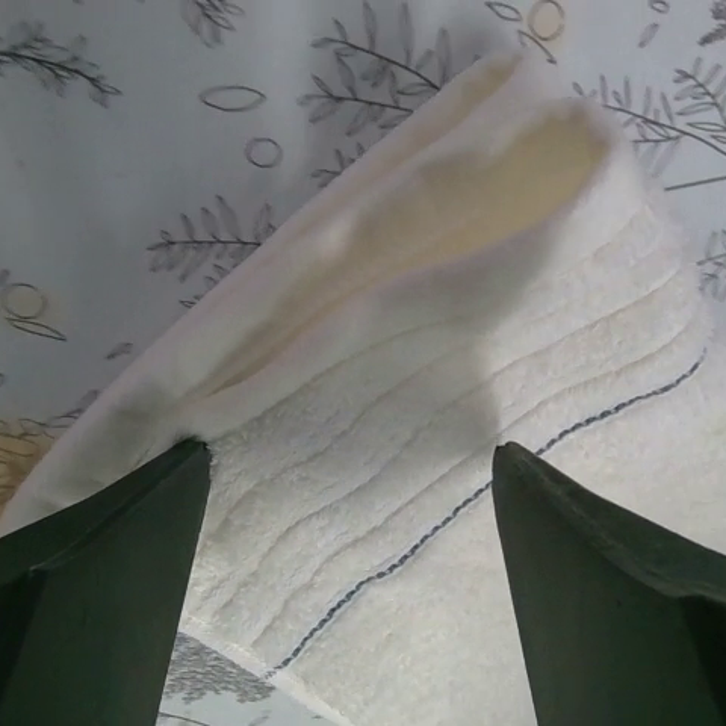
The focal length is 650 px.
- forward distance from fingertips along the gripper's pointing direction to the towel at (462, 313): 0.9 inches
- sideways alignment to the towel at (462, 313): right by 1.0 inches
